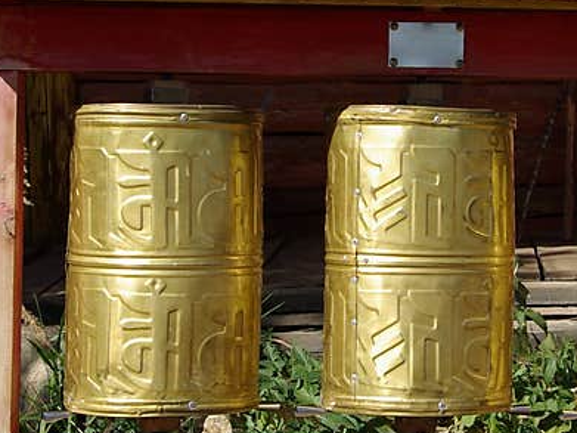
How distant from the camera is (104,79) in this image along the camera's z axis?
23.5 feet

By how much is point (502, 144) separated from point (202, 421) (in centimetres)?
195

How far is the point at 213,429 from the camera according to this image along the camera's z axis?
4.54 metres

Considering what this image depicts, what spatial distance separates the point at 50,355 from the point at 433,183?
195 cm

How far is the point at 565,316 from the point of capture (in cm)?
512

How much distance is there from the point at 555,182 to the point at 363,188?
14.4 ft

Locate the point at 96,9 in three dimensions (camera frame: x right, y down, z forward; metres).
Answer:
(-0.38, -0.41, 3.01)

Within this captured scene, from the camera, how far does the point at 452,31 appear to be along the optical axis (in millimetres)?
2960

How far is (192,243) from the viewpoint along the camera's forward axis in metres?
2.91

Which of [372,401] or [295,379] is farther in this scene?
[295,379]

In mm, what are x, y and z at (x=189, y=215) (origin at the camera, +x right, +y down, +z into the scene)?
(-188, -3, 2902)

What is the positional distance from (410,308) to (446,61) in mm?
494

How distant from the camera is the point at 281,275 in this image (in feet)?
18.7

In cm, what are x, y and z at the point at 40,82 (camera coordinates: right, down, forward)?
(-110, -59, 680)

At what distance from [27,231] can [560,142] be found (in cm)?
250

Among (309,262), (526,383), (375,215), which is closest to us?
(375,215)

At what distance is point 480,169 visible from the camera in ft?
9.45

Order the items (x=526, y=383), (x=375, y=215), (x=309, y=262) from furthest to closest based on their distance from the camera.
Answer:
1. (x=309, y=262)
2. (x=526, y=383)
3. (x=375, y=215)

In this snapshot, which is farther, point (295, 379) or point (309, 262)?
point (309, 262)

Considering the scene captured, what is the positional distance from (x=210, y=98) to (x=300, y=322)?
2.13 metres

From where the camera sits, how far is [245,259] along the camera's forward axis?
2983 mm

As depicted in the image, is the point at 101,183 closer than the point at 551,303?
Yes

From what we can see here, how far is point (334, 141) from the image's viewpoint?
297 centimetres
